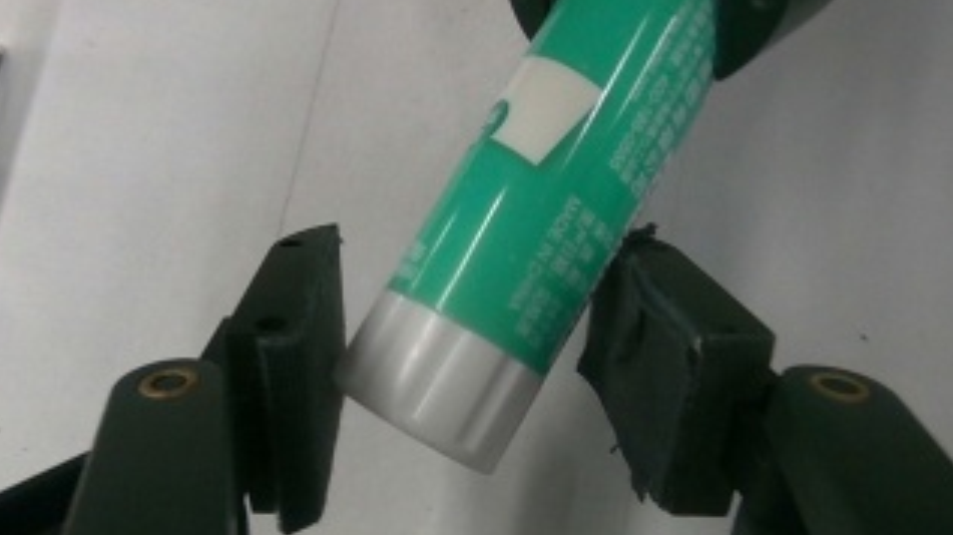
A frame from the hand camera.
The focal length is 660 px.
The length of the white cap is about 24 millimetres.
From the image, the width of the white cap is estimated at 14 millimetres.
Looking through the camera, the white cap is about 81 millimetres away.
